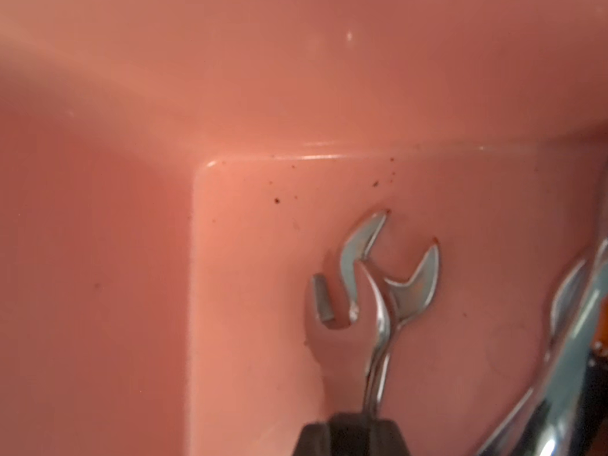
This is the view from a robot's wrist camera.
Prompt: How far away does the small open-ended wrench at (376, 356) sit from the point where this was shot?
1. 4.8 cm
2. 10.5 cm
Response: 2

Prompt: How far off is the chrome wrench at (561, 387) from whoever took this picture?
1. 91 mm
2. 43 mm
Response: 1

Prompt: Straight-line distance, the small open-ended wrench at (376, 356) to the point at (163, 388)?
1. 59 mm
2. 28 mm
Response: 1

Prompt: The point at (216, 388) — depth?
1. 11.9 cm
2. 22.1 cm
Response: 1

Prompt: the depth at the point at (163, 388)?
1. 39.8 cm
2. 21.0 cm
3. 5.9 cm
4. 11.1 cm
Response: 4

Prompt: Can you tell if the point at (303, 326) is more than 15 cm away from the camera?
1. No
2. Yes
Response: 1

